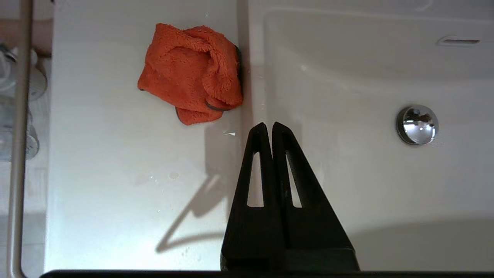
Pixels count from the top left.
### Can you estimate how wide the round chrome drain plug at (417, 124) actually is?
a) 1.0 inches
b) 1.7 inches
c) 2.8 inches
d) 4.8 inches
c

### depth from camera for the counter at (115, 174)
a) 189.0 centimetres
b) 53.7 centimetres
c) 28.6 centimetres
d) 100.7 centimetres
c

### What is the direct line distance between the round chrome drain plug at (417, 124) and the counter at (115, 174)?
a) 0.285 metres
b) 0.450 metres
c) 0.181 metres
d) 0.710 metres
b

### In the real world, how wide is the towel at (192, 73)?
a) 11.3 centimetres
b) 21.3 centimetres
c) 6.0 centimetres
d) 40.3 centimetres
a

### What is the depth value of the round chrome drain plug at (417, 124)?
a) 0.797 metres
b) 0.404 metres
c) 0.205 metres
b

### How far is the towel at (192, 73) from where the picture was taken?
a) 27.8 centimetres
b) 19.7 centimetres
a

